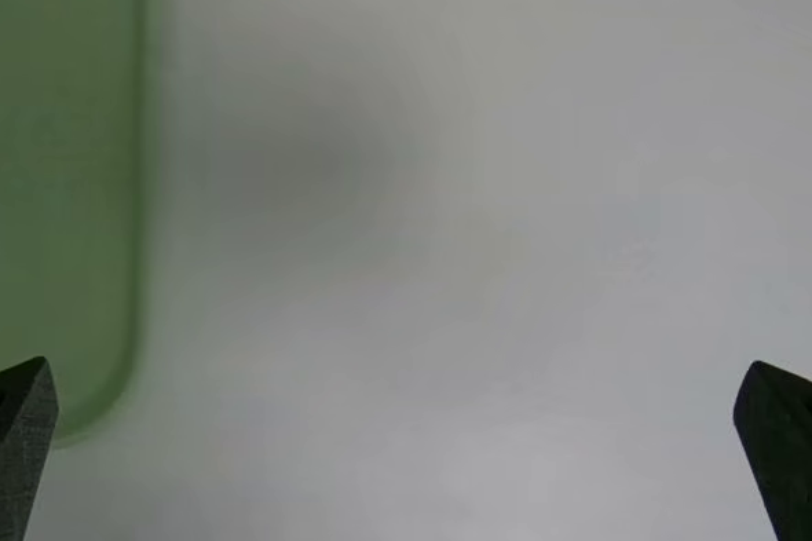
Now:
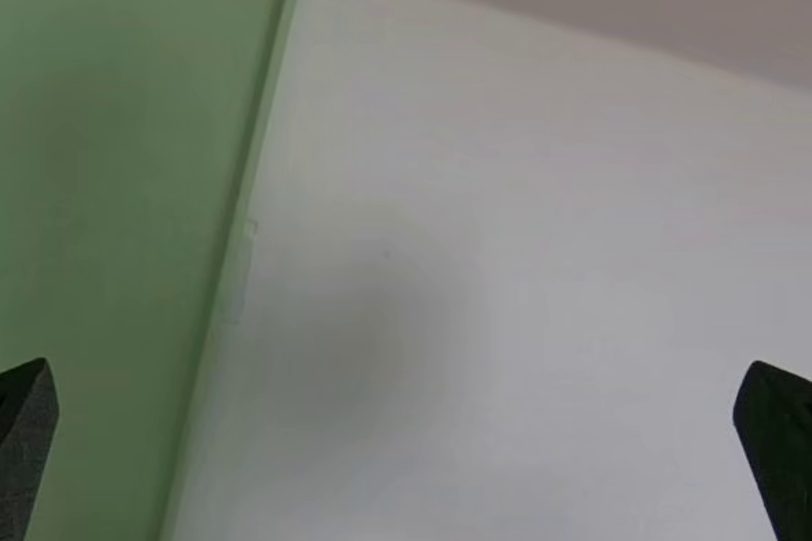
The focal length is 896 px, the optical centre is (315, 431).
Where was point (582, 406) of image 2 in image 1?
[518, 97]
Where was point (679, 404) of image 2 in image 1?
[617, 78]
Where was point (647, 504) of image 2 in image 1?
[592, 188]
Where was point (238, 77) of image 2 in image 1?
out of view
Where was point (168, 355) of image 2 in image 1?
[94, 117]
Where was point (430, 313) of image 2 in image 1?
[349, 24]
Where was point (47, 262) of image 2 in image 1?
out of view
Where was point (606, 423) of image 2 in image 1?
[544, 111]
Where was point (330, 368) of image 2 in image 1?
[257, 101]
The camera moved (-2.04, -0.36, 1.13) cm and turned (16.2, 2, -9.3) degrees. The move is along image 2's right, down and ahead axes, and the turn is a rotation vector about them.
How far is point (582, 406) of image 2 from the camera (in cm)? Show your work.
In image 1: (518, 97)
Lens distortion: small
Corrected for the turn = (518, 97) rotated by (-16.2, -2, 9.3) degrees = (503, 397)
Parallax in x = 503 − 582 = -79 px
Pixels from centre = 503 − 315 = 188 px
Depth = (focal length × move right − pixels from centre × move ahead) ÷ parallax = (896 × (-2.04) − 188 × 1.13) ÷ (-79) = (-1827.84 − 212.44) ÷ (-79) = -2040.28 ÷ (-79) = 25.8 cm
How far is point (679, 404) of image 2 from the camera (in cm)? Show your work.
In image 1: (617, 78)
Lens distortion: small
Corrected for the turn = (617, 78) rotated by (-16.2, -2, 9.3) degrees = (596, 395)
Parallax in x = 596 − 679 = -83 px
Pixels from centre = 596 − 315 = 281 px
Depth = (focal length × move right − pixels from centre × move ahead) ÷ parallax = (896 × (-2.04) − 281 × 1.13) ÷ (-83) = (-1827.84 − 317.53) ÷ (-83) = -2145.37 ÷ (-83) = 25.8 cm
